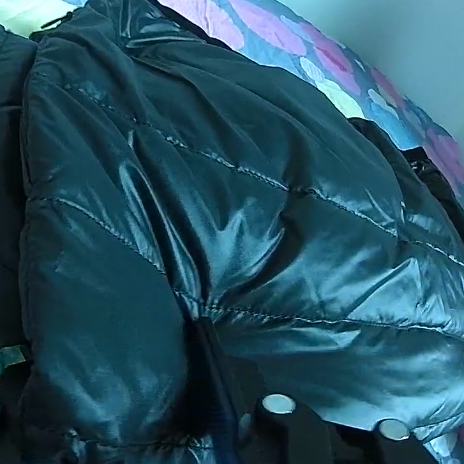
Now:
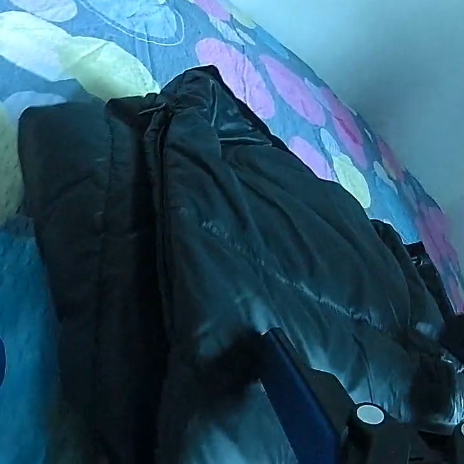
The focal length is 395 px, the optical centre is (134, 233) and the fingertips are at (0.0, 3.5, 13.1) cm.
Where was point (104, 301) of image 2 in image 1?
out of view
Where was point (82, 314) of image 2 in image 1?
out of view
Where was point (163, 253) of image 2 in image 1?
[25, 118]
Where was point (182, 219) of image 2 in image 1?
[38, 83]
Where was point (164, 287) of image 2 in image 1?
[23, 147]
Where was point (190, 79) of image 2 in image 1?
out of view
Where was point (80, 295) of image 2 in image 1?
out of view
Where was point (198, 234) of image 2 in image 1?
[54, 93]
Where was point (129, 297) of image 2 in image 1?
out of view
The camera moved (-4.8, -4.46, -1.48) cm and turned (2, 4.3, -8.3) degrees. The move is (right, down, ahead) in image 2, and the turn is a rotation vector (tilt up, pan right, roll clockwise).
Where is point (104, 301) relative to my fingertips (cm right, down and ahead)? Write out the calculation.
Same point in image 1: out of view, so can't triangulate
Estimated depth ≈ 12.7 cm
Right of the camera = (x − centre x) × depth ÷ focal length = (104 − 134) × 12.7 ÷ 395 = -1.0 cm
Down from the camera = (y − centre y) × depth ÷ focal length = (301 − 233) × 12.7 ÷ 395 = 2.2 cm
Offset = (right, down, depth) − fingertips = (-1.0, 2.2, 12.7) − (0.0, 3.5, 13.1) = (-1.0, -1.3, -0.4) cm
Would the fingertips close on that exact spot? maybe
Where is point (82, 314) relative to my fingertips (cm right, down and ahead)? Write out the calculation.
Same point in image 1: out of view, so can't triangulate
Estimated depth ≈ 13.0 cm
Right of the camera = (x − centre x) × depth ÷ focal length = (82 − 134) × 13.0 ÷ 395 = -1.7 cm
Down from the camera = (y − centre y) × depth ÷ focal length = (314 − 233) × 13.0 ÷ 395 = 2.7 cm
Offset = (right, down, depth) − fingertips = (-1.7, 2.7, 13.0) − (0.0, 3.5, 13.1) = (-1.7, -0.8, -0.1) cm
Would the fingertips close on that exact spot? yes
